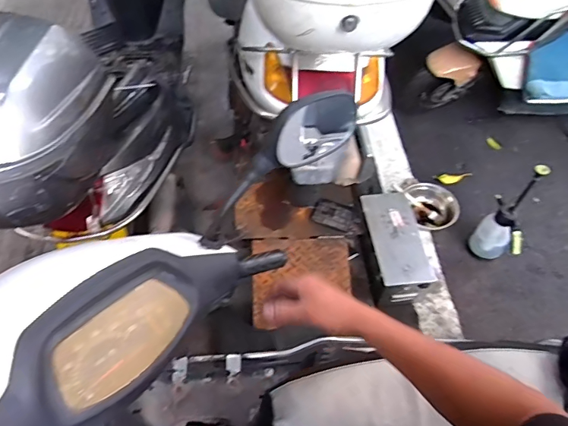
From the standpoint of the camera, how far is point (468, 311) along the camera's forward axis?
66.73 inches

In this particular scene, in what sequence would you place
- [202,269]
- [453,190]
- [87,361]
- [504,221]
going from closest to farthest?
[87,361] < [202,269] < [504,221] < [453,190]

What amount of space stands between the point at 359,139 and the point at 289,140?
42.0cm

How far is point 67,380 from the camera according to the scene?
41.0 cm

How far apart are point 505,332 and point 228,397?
1.149 metres

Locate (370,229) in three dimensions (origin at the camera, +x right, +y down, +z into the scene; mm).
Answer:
(340, 68, 1689)

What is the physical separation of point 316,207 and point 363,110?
56.1 centimetres

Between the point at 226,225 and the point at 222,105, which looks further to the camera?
the point at 222,105

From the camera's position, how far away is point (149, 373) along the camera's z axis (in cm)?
46.7

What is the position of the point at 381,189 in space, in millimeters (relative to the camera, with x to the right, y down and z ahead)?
(449, -105, 2007)

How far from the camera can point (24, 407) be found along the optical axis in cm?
35.9

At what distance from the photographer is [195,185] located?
190.3 cm

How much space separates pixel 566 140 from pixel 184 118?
1820mm

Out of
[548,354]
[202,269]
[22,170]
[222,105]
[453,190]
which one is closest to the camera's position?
[202,269]

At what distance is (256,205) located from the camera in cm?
167.3

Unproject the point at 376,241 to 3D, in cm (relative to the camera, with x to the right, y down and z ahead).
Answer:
(35.4, 11.1, 165.4)

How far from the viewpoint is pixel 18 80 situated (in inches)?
32.84

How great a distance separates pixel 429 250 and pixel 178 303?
4.784 ft

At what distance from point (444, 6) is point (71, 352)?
2.455m

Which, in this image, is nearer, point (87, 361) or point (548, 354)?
point (87, 361)

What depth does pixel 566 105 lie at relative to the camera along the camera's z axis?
2.043 meters

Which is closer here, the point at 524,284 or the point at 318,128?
the point at 318,128

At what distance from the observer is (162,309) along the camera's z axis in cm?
51.8
